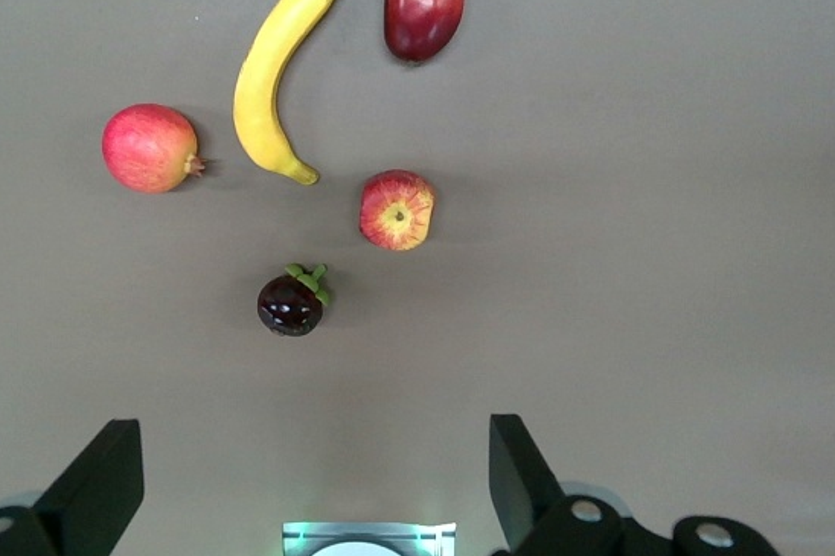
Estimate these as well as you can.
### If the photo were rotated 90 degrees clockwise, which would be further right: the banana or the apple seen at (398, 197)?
the banana

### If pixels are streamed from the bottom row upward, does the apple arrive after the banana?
no

